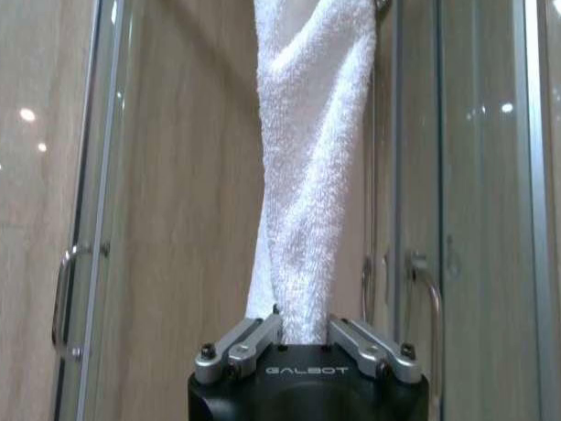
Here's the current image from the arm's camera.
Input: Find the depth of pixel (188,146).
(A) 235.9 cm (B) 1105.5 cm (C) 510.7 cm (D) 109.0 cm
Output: (D) 109.0 cm
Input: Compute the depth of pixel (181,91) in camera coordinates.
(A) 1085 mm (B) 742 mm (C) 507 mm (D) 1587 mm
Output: (A) 1085 mm
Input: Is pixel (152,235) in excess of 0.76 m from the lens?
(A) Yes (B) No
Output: (A) Yes
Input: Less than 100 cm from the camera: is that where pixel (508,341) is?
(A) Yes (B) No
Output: (A) Yes
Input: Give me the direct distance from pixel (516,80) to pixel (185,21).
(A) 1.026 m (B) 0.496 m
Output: (A) 1.026 m
